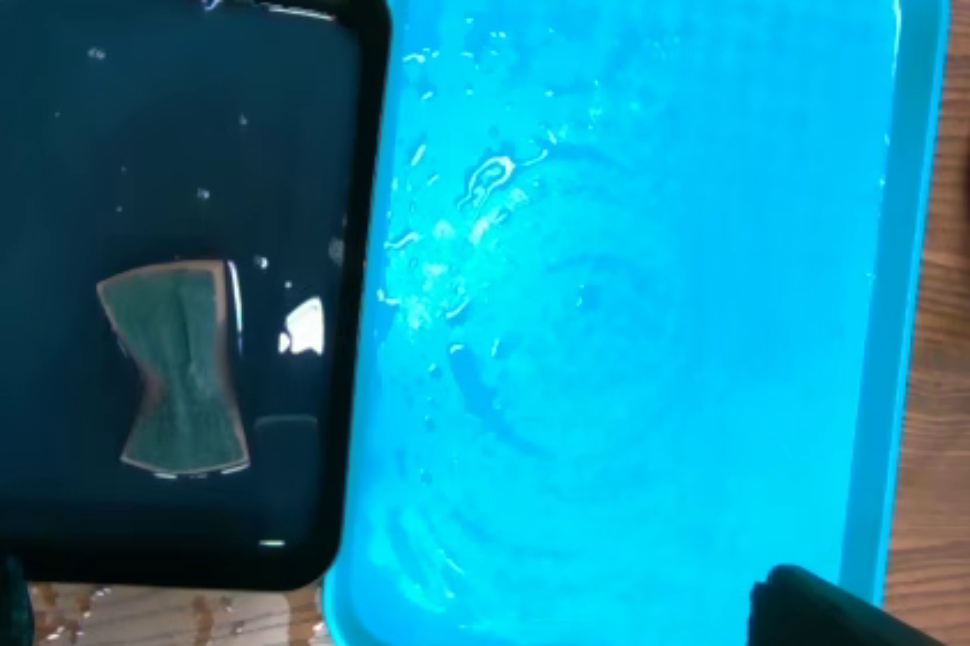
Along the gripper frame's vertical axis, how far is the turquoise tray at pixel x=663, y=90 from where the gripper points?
Up 0.6 inches

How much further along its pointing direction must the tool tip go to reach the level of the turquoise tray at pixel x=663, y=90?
About 13.0 inches

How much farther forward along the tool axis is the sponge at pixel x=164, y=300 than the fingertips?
About 8.7 inches

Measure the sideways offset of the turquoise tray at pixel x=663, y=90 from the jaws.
Right 5.4 inches

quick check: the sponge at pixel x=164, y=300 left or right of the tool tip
Left

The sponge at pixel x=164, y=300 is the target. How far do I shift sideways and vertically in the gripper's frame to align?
Left 3.9 inches; down 2.2 inches

